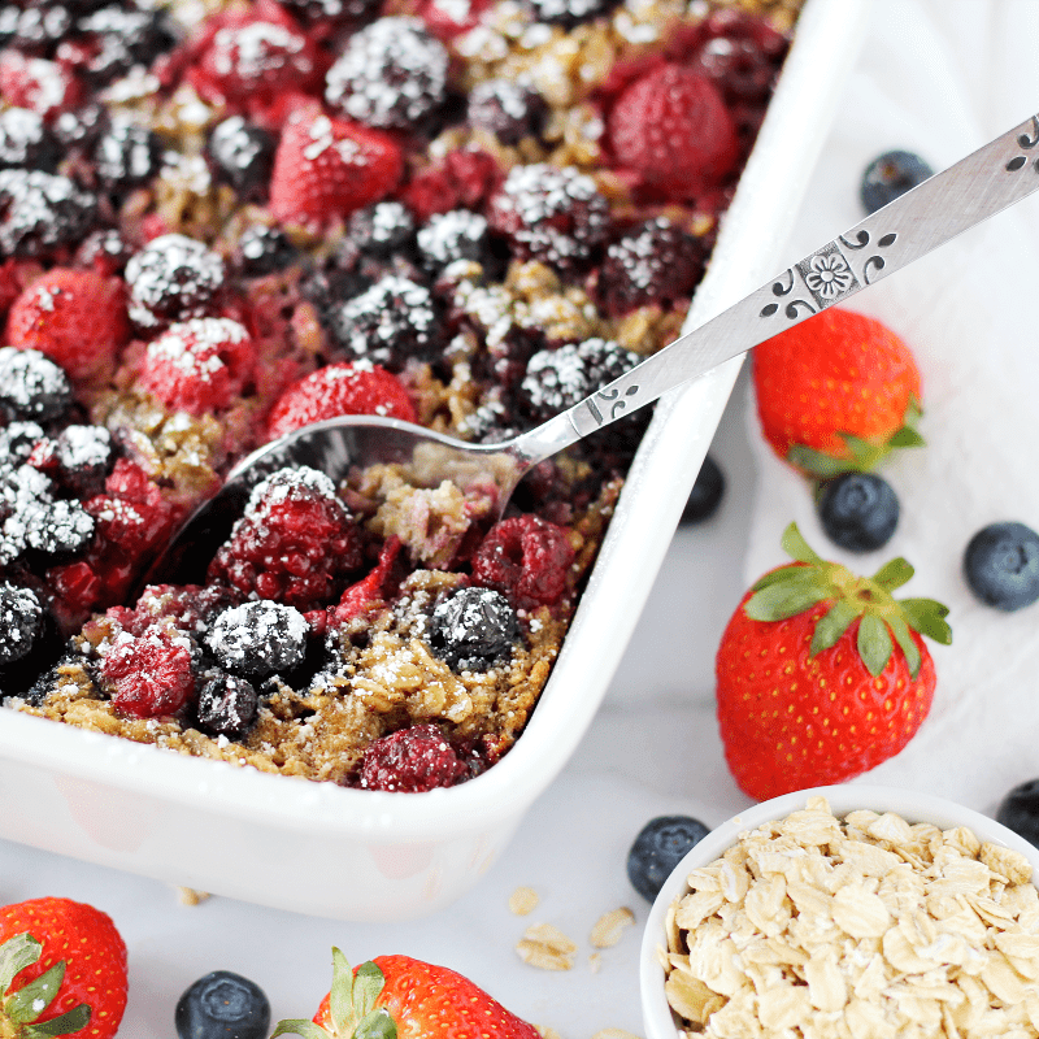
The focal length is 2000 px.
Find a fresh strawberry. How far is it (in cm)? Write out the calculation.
Position in the image: (824, 673)
Opposite edges: (742, 788), (898, 561)
Size in pixels = sqrt((898 - 742)**2 + (788 - 561)**2) = 275 px
True size ~ 4.6 cm
Depth = focal length * true size / size in pixels = 2000 * 4.6 / 275 = 33.5 cm
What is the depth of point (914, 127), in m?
0.406
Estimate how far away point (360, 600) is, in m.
0.323
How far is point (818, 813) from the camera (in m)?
0.321
